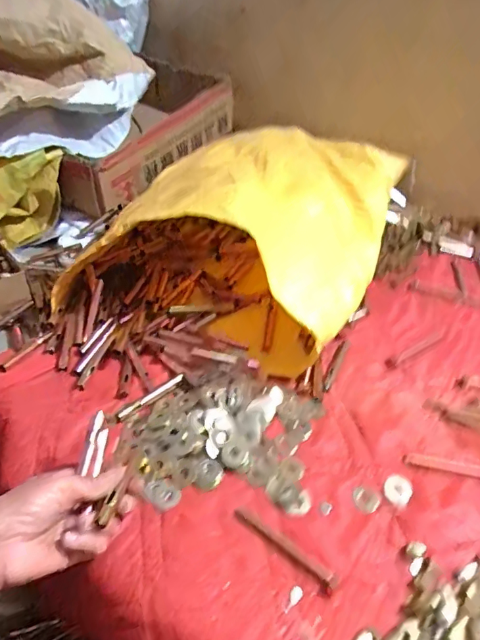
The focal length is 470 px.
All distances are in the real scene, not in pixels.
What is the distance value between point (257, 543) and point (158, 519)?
89mm

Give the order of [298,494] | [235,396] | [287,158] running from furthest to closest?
[287,158] > [235,396] > [298,494]

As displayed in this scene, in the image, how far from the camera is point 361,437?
49.8 centimetres

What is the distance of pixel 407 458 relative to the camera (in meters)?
0.479

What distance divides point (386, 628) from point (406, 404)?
0.789 feet

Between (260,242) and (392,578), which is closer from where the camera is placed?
(392,578)

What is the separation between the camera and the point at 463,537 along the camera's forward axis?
0.413 meters

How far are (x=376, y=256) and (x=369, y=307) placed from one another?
131 millimetres

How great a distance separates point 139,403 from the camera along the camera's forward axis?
51.8cm

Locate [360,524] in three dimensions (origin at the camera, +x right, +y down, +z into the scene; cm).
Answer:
(10.7, 18.3, 42.5)

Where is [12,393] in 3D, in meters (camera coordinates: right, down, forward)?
(-0.257, 0.083, 0.538)

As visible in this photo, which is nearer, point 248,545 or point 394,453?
point 248,545

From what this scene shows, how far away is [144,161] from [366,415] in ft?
2.059

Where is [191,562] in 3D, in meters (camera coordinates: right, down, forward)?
(-0.040, 0.201, 0.394)

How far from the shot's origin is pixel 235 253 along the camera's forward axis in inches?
29.93

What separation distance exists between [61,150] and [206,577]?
2.200ft

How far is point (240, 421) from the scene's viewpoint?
49.7 cm

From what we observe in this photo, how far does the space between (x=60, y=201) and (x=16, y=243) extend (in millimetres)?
113

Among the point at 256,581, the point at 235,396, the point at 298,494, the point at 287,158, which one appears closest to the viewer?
the point at 256,581

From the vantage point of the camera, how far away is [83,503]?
389mm

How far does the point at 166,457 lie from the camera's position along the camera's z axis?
0.471 meters

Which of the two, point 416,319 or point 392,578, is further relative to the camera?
point 416,319

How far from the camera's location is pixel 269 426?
498mm
